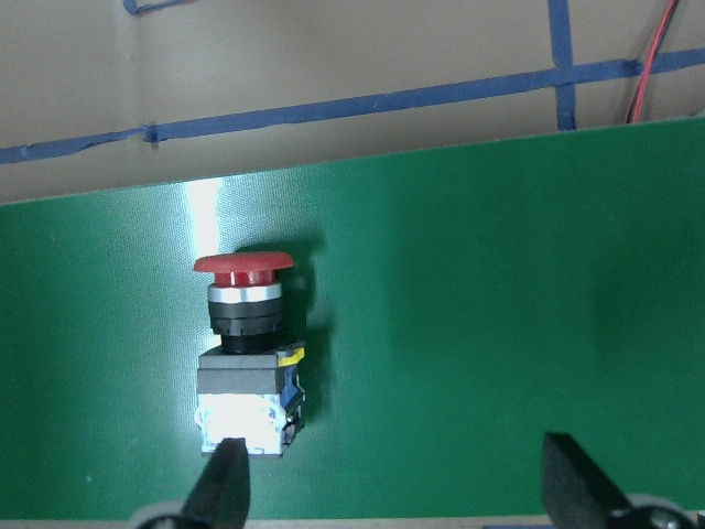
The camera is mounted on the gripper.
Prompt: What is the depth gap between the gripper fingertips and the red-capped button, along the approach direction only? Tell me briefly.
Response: I'd say 4.6 centimeters.

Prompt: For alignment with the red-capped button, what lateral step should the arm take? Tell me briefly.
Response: Looks like 5.4 centimeters to the left.

